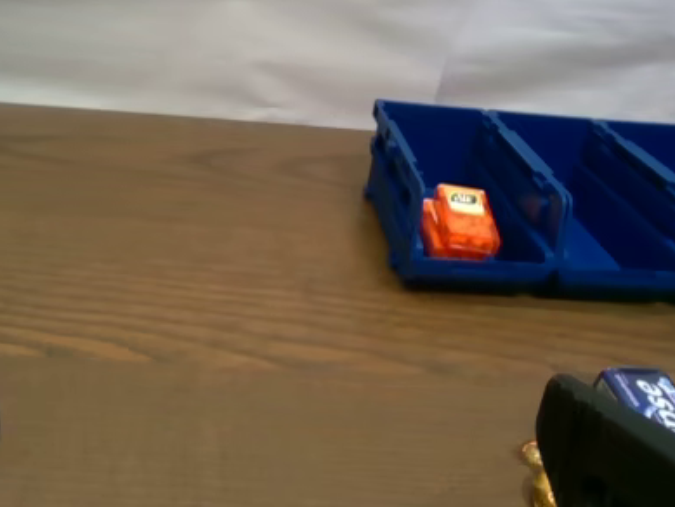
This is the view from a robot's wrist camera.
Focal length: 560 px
[request] Before grasping, the arm should get the orange box at pixel (x=465, y=230) into the image centre. Should the camera yaw right or left?
[reply] Right.
[request] When adding a border on one side to centre the blue pack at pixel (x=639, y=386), which side gets the border, left or right?
[reply] Right.
